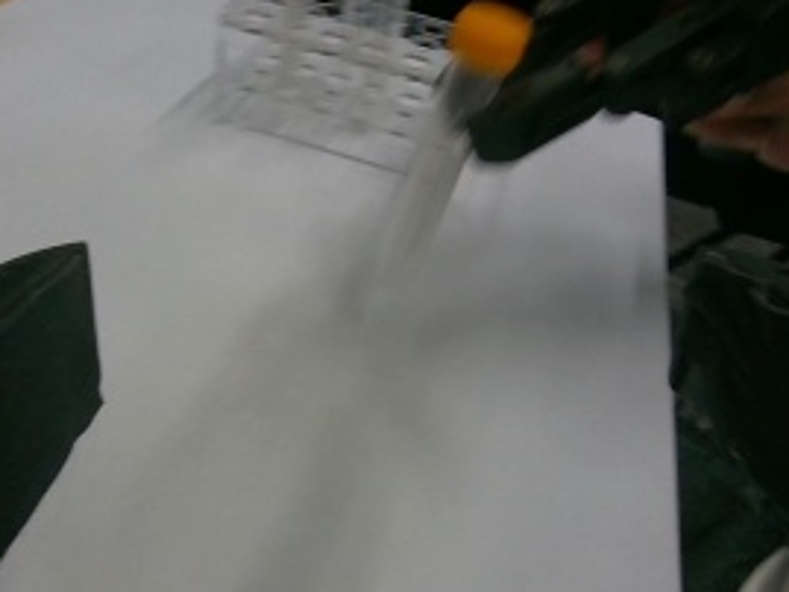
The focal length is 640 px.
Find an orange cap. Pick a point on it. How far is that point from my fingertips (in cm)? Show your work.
Where the fingertips would meet: at (379, 293), depth ≈ 11.4 cm
Orange cap: at (491, 33), depth ≈ 18.0 cm
Forward = object depth - fingertip depth = 18.0 - 11.4 = 6.6 cm
Right of the fingertips ≈ 3.7 cm
Down from the fingertips ≈ -6.9 cm
Total distance = √(forward² + right² + down²) = √(6.6² + 3.7² + (-6.9)²) = 10.2 cm
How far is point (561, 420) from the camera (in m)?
0.28
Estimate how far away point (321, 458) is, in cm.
24.7
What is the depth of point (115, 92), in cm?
41.8
